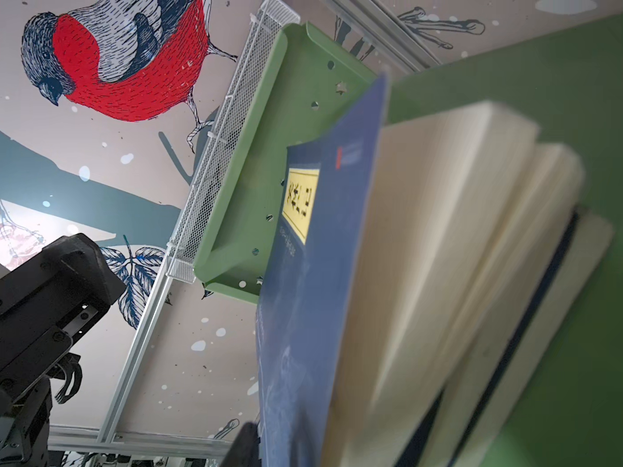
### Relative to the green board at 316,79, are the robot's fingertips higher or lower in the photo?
lower

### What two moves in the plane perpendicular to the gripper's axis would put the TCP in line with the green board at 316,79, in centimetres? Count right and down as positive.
(+1.2, -10.2)

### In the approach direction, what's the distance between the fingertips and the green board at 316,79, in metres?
0.202

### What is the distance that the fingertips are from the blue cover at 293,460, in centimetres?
1.1

